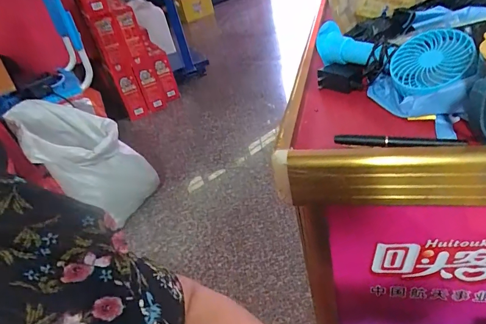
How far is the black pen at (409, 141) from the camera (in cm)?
41.3
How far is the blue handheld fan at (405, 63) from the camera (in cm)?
49.9
